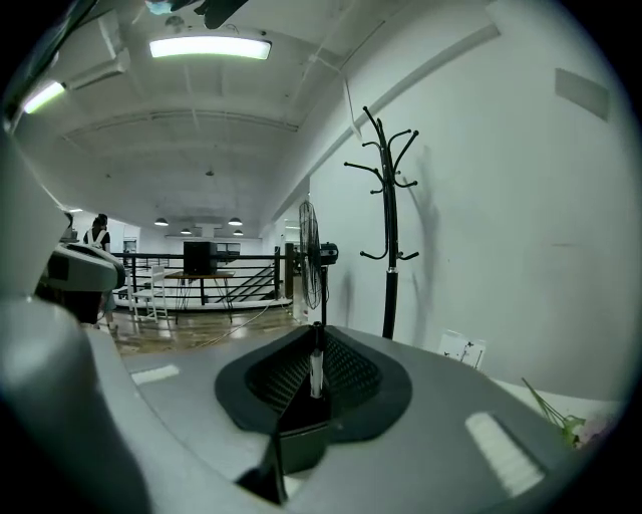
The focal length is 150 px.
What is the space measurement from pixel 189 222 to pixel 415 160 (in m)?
6.41

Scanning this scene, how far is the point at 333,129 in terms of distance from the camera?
4.279ft

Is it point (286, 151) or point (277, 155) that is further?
point (277, 155)

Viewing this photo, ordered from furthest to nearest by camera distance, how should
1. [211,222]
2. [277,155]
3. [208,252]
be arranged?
[211,222] → [277,155] → [208,252]

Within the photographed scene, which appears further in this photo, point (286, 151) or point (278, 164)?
point (278, 164)

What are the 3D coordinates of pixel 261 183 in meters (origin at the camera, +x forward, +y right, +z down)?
(4.349, -1.744, -2.185)

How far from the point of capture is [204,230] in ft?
15.20

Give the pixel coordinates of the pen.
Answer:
(317, 379)

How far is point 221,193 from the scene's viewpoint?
14.897ft

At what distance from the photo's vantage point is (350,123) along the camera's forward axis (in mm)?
1041

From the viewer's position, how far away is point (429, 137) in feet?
1.85

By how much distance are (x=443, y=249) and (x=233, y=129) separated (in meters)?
3.61

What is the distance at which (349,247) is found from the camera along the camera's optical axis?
117.7cm

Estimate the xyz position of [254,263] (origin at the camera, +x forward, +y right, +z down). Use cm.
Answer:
(348.6, -150.9, 25.1)

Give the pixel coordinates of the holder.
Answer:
(300,446)

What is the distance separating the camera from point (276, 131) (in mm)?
2426

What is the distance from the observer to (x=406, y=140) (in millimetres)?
687

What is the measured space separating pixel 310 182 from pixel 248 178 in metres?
3.17

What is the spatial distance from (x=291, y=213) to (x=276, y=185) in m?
0.85
